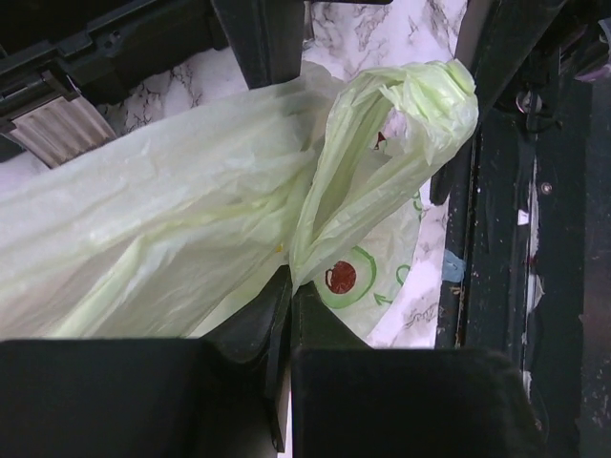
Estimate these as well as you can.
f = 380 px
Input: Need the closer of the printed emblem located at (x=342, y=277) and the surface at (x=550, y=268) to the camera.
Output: printed emblem located at (x=342, y=277)
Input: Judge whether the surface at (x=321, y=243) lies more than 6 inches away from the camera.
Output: No
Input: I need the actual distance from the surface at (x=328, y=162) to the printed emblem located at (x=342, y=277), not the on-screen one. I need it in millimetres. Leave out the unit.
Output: 146
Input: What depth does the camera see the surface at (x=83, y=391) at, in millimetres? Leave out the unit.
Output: 30
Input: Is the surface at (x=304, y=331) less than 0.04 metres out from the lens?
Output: No
